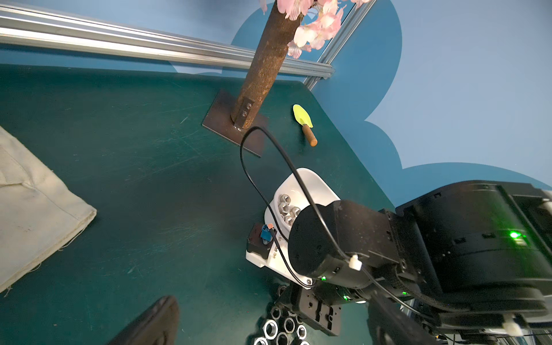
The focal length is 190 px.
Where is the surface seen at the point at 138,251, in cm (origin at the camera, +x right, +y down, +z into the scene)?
(-17.1, 7.9, 24.7)

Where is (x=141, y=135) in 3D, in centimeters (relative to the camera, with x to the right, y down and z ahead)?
(-21.2, -7.5, 31.3)

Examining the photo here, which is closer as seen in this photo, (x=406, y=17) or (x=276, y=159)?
(x=276, y=159)

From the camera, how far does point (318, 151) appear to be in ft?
1.839

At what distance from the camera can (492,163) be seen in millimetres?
500

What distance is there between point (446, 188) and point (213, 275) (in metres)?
0.283

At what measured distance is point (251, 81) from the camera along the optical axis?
13.65 inches

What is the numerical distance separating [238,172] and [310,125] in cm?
31.1

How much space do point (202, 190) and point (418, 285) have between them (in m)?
0.297

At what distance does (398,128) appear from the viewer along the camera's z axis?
2.003ft

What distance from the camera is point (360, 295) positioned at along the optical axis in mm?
179

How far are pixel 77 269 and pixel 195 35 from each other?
1.316ft

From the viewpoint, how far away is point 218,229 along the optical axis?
0.311 metres

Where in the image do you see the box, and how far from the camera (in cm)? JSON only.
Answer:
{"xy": [311, 179], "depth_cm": 42.1}

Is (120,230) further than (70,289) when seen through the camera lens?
Yes

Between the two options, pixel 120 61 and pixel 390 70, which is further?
pixel 390 70

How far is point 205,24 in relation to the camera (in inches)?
14.62

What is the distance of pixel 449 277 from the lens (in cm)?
13.6
